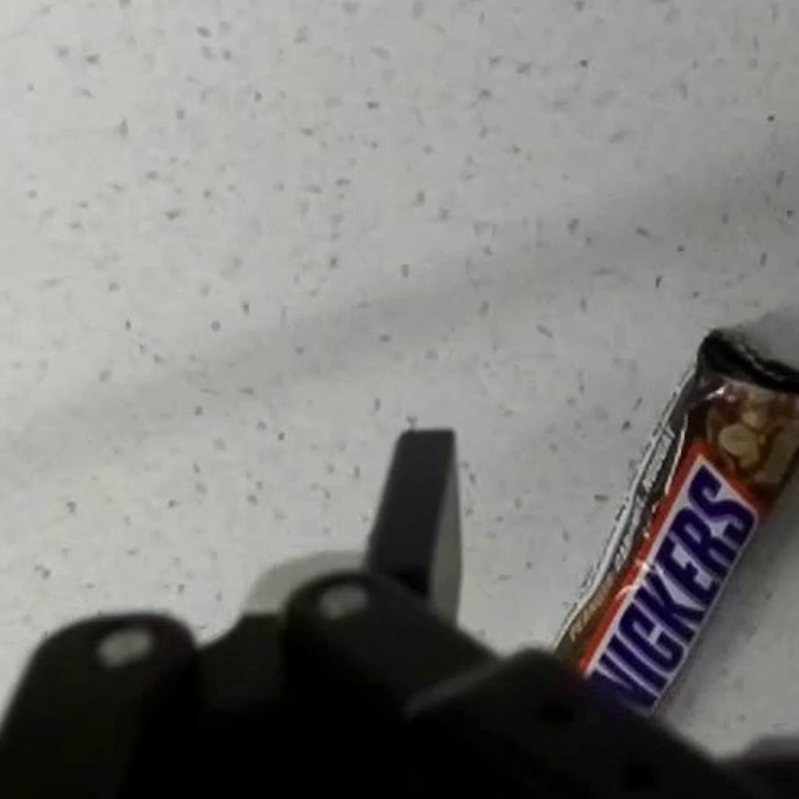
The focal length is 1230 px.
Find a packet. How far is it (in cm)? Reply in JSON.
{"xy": [683, 548], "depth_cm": 28.0}
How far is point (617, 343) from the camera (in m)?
0.288
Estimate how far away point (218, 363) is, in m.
0.293
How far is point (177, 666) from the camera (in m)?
0.105
